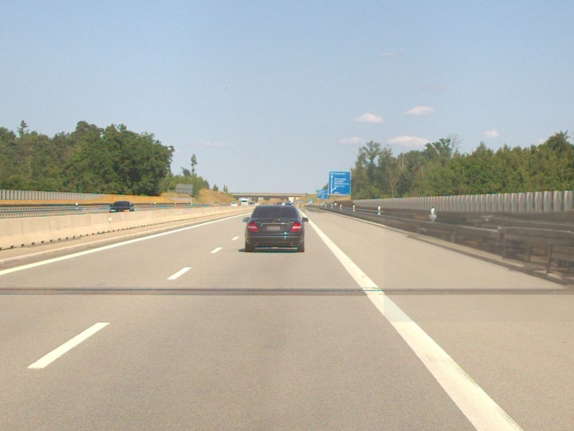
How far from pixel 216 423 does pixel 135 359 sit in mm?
4783

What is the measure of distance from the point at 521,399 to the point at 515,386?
2.89ft

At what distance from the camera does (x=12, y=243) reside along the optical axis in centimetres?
4706

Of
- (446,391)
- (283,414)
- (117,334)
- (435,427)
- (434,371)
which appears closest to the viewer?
(435,427)

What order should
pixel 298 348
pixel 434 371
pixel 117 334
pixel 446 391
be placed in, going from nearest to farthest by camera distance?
pixel 446 391
pixel 434 371
pixel 298 348
pixel 117 334

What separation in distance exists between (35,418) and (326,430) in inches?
83.9

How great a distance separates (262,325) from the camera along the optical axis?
21267 mm

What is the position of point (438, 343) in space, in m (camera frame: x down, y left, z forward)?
(1.35, -1.62, 18.98)

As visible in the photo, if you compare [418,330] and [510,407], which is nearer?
[510,407]

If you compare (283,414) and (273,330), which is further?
(273,330)

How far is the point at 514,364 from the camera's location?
651 inches

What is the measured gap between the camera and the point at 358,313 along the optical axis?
77.7ft

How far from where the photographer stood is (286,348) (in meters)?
18.2

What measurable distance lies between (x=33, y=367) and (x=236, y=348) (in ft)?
9.08

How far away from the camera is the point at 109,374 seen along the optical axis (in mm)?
15576

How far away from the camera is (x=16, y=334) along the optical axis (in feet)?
66.5

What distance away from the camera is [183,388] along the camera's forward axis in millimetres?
14416

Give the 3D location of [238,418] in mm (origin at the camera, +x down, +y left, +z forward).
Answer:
(1406, 340, 12471)

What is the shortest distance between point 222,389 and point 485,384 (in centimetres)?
219

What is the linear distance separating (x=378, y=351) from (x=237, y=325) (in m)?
3.77

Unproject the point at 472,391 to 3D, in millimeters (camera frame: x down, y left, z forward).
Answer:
(1397, -1483, 14258)

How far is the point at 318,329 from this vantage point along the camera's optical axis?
20.9m

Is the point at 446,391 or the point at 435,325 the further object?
the point at 435,325
